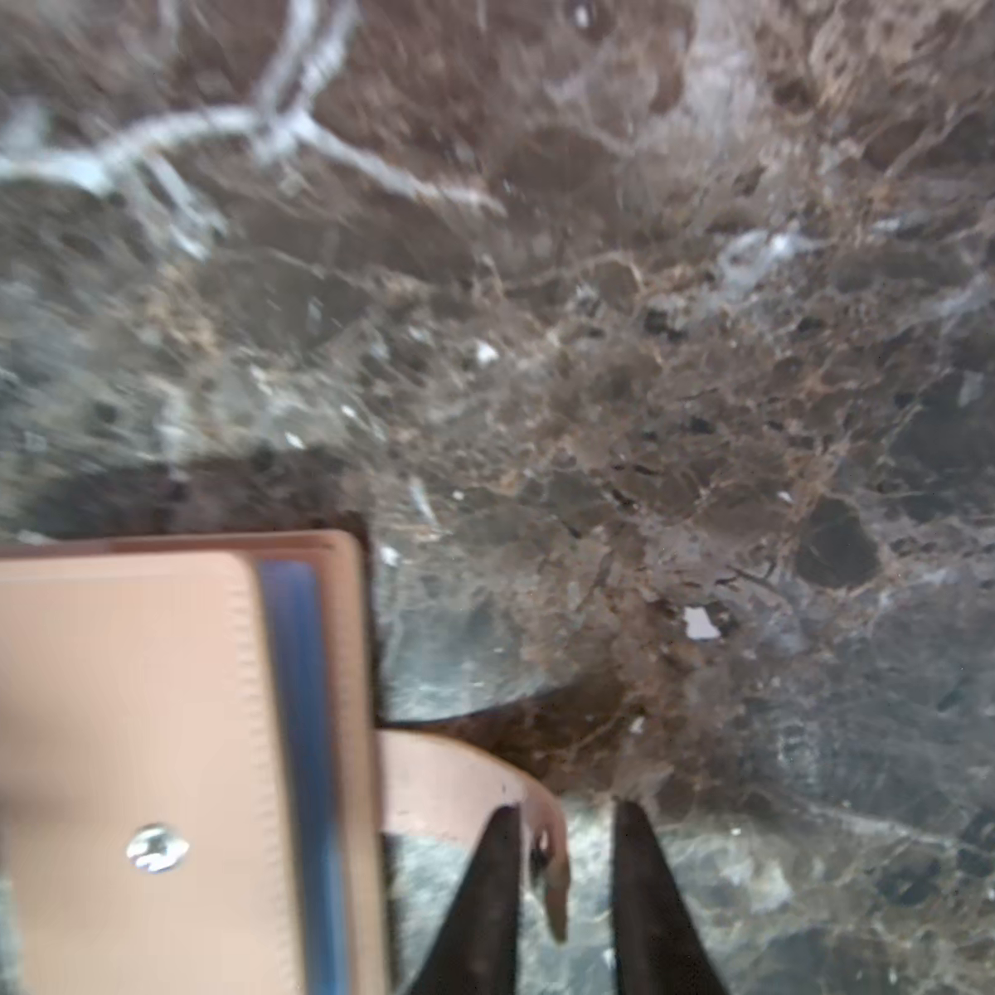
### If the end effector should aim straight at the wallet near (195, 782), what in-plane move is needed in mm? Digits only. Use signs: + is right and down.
(-66, -1)

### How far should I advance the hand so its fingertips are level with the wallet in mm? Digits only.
10

